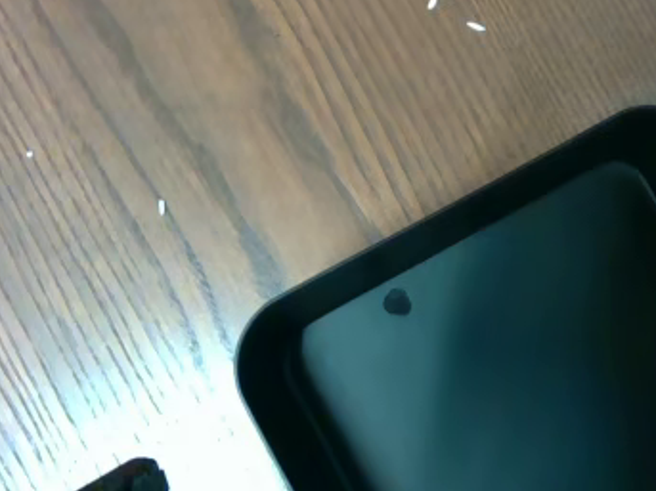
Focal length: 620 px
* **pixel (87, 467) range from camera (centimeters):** 25.8
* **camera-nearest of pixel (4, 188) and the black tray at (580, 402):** black tray at (580, 402)
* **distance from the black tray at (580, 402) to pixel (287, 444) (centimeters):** 11.7
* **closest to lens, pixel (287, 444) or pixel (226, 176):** pixel (287, 444)
